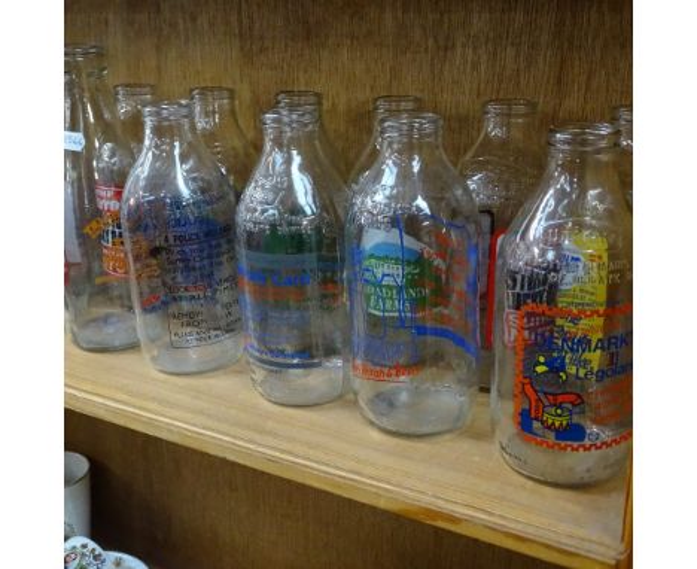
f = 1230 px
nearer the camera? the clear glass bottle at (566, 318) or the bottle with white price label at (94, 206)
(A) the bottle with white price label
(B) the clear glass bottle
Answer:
B
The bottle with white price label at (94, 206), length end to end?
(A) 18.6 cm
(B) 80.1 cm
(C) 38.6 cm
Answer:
A
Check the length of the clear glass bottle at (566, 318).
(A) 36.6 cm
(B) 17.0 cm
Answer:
B
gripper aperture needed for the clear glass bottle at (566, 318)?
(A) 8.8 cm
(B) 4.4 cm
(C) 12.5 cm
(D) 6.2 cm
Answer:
D
